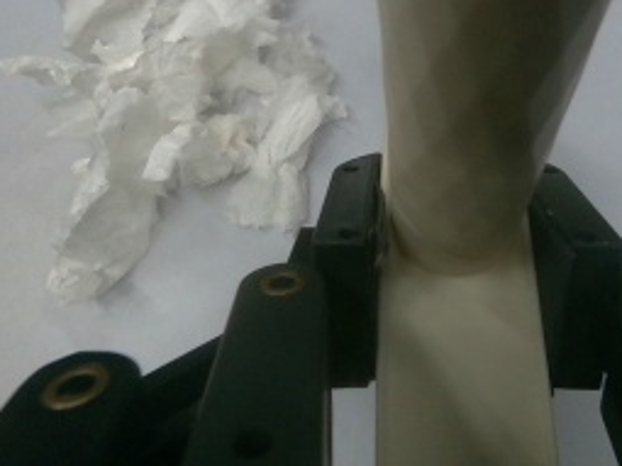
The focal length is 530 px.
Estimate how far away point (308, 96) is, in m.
0.216
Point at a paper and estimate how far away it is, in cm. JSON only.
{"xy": [196, 103], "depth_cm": 18.4}
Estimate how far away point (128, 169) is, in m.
0.167
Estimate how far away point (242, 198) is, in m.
0.197
